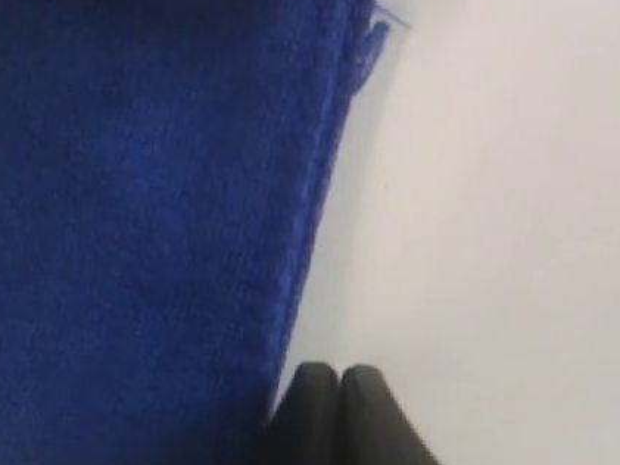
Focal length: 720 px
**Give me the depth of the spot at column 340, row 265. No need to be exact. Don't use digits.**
fourteen centimetres

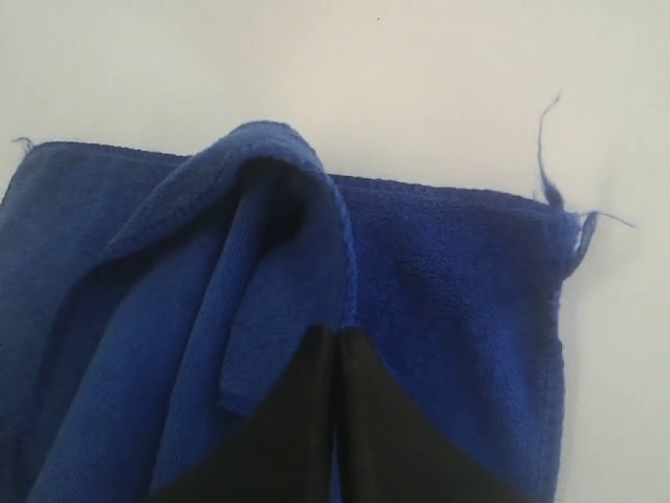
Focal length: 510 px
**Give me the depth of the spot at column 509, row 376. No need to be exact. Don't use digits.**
sixteen centimetres

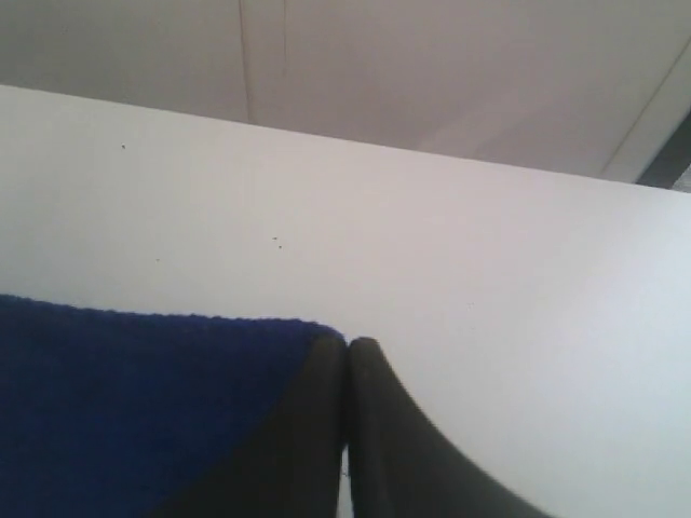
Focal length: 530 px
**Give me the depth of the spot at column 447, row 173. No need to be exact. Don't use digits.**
thirty-four centimetres

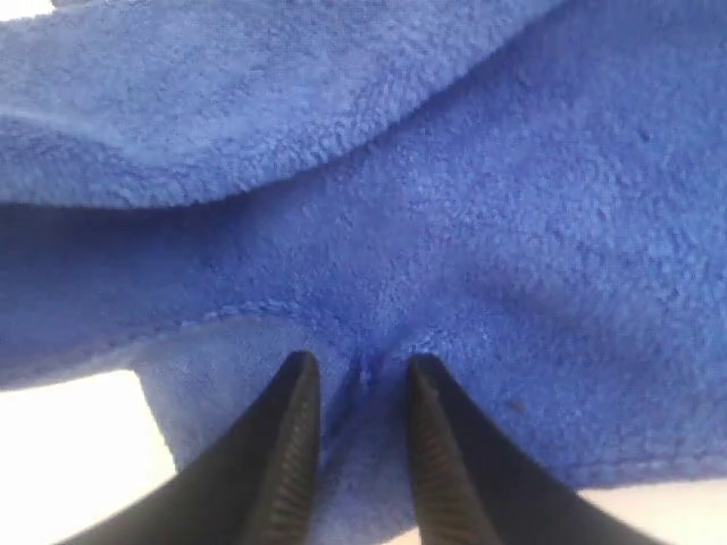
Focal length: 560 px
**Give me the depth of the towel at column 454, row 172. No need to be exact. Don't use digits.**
eleven centimetres

